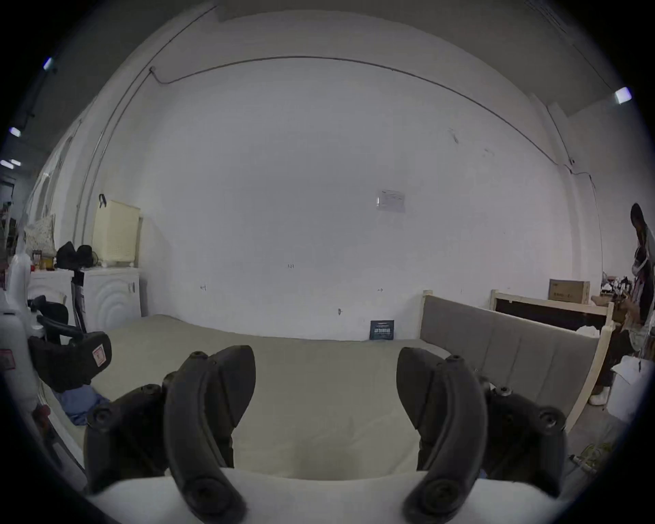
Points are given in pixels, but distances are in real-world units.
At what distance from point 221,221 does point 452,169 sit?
191.8 centimetres

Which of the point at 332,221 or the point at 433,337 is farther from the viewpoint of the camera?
the point at 332,221

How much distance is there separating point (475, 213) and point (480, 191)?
25.5cm

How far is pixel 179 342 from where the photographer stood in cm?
79.8

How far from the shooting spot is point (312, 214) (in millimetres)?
1260

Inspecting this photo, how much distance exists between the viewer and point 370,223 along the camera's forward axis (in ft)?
4.217

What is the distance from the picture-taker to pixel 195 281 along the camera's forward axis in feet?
3.924

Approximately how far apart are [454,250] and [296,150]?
1.434 m

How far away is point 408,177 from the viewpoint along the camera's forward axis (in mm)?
1311

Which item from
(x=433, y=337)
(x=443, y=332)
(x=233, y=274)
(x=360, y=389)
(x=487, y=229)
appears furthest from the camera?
(x=487, y=229)

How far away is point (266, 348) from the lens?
0.977m

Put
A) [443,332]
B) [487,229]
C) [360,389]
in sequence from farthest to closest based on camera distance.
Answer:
1. [487,229]
2. [443,332]
3. [360,389]

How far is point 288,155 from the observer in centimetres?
125.4

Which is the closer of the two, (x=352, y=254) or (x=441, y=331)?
(x=441, y=331)

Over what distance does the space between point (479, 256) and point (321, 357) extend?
151.3 cm

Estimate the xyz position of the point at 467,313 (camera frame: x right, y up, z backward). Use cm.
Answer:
(68.7, -24.9, -77.0)

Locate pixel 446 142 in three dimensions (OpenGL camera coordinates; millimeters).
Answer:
(1095, 1112, -1344)

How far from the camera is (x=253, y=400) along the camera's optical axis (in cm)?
51.4

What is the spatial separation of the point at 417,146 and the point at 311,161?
0.908 meters

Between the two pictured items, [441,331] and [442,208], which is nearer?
[441,331]

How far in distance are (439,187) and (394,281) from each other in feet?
2.809

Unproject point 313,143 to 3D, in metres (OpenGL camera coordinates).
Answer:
(-0.105, 0.885, -1.266)

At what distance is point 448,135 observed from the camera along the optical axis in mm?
1348
